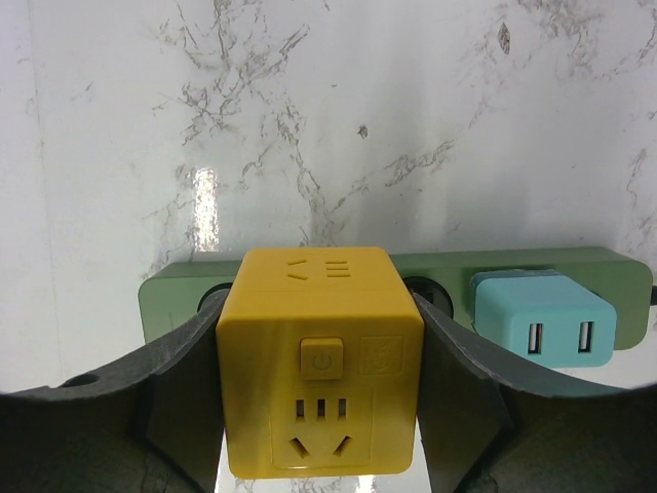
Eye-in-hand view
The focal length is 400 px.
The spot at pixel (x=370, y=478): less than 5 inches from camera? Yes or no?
no

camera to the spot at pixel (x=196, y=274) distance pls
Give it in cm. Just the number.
20.1

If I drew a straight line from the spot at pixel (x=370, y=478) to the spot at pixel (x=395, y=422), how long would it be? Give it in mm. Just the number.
163

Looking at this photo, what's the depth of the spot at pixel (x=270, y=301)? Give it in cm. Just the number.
11.6

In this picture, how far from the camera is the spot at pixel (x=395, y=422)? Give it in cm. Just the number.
11.6

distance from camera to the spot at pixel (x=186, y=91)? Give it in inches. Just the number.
8.1

